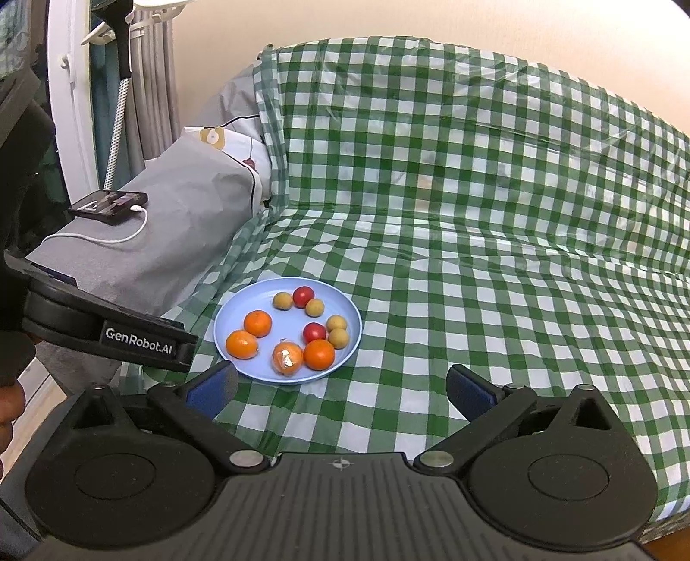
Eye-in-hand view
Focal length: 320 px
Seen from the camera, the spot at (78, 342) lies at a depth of 8.7 cm.
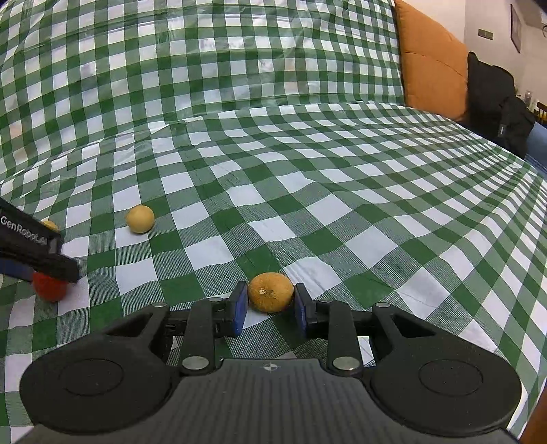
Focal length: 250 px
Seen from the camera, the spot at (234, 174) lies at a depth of 27.6 cm.
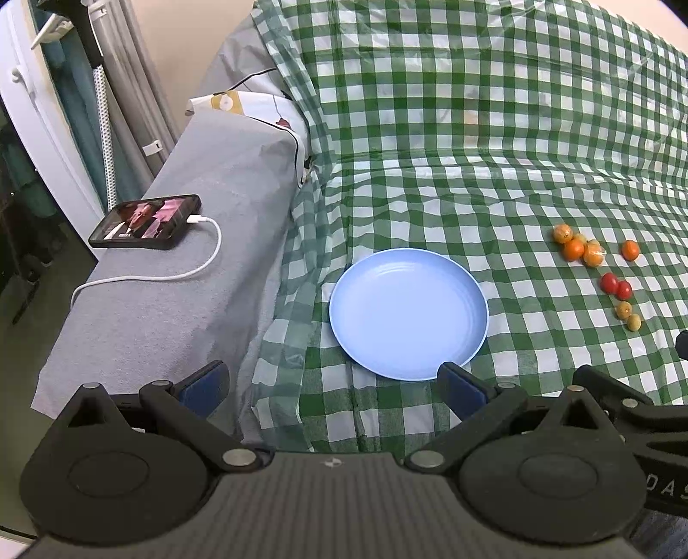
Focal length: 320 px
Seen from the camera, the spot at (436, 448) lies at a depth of 6.3 cm.
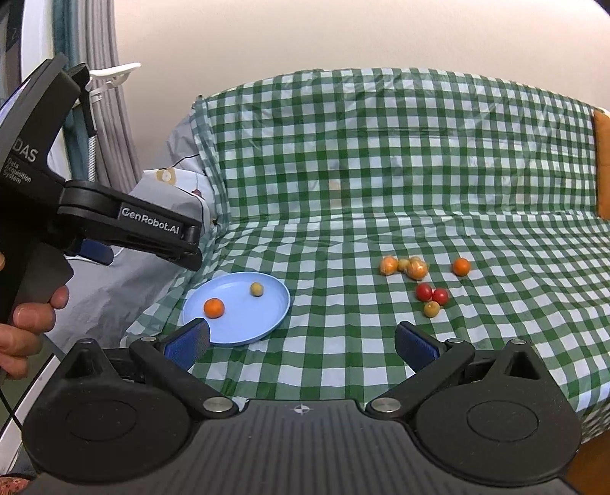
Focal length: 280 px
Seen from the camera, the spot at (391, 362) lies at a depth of 37.1 cm.
